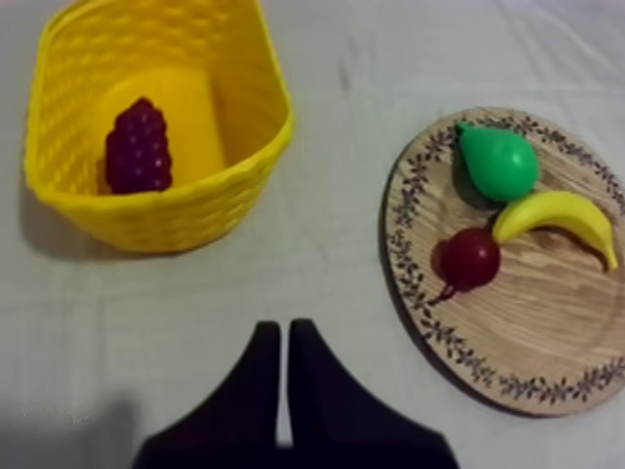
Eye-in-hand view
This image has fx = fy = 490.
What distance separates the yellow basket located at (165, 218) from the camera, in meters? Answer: 0.312
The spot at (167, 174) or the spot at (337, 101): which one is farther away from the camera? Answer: spot at (337, 101)
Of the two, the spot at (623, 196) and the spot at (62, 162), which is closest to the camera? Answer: spot at (62, 162)
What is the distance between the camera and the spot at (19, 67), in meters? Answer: 0.455
